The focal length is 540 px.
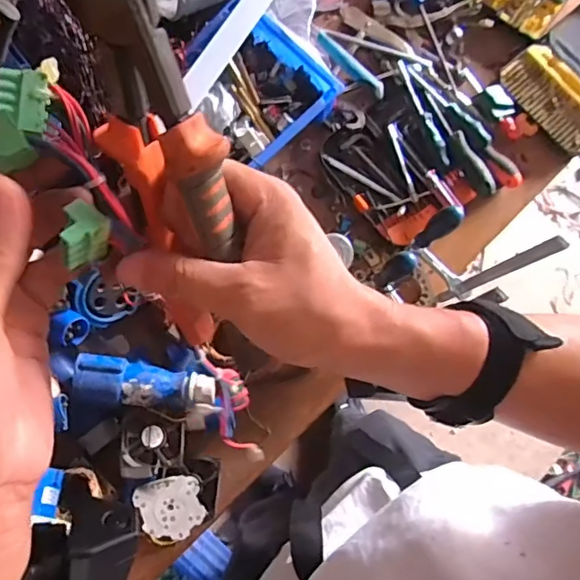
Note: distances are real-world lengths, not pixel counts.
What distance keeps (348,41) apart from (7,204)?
0.853m

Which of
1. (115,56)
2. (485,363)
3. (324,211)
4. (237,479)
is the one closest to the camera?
(115,56)

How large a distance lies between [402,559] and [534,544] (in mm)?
84

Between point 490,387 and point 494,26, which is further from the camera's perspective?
point 494,26

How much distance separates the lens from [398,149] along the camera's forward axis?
34.22 inches

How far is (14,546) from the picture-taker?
0.650 feet

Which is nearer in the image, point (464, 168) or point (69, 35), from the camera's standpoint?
point (69, 35)

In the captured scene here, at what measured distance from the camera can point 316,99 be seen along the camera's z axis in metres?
0.820

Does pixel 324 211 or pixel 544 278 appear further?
pixel 544 278

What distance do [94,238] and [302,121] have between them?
0.658 metres

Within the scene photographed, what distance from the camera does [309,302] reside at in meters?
0.228

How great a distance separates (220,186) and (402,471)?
473 millimetres

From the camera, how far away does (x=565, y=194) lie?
5.775 feet

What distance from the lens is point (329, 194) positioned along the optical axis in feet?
2.825

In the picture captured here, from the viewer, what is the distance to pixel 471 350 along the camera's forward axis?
26.8cm

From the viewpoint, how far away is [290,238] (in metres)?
0.232

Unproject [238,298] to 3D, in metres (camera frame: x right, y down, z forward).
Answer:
(-0.022, 0.004, 0.222)

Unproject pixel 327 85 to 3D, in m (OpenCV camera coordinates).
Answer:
(0.055, -0.308, 0.820)

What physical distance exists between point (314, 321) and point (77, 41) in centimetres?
63.0

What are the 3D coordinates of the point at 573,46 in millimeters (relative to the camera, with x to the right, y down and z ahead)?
(469, -406, 931)

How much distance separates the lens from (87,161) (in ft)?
0.708

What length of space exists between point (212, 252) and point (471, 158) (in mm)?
713

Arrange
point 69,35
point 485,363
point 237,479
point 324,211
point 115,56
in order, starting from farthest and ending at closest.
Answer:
point 324,211 > point 237,479 > point 69,35 > point 485,363 > point 115,56
